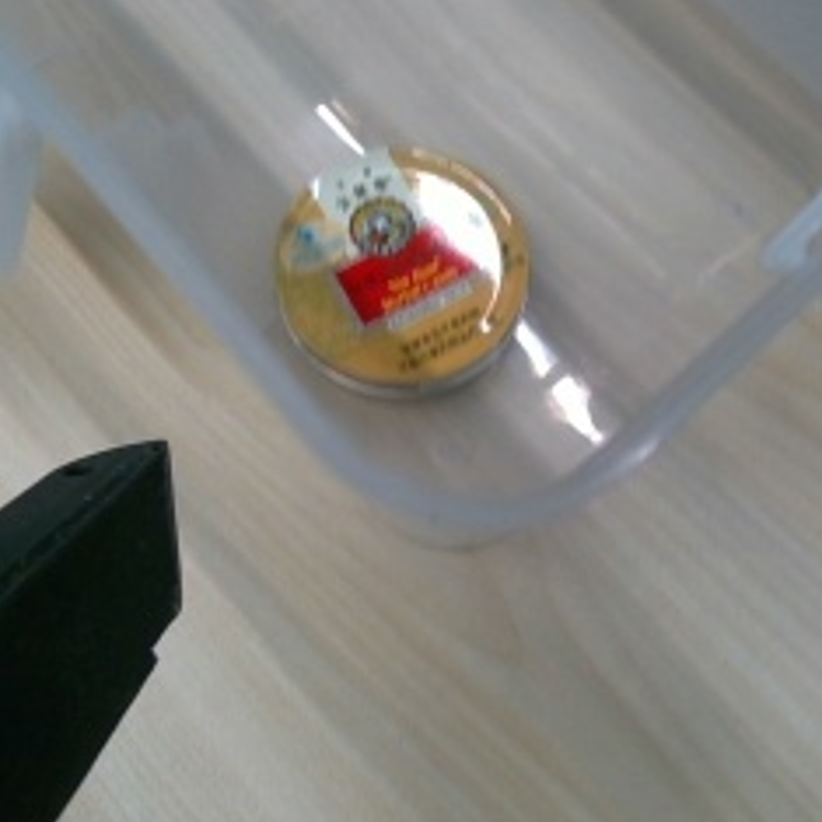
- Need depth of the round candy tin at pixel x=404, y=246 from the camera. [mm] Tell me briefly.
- The camera is separated from the round candy tin at pixel x=404, y=246 by 215 mm.
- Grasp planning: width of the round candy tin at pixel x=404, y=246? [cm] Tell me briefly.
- The breadth of the round candy tin at pixel x=404, y=246 is about 7 cm.
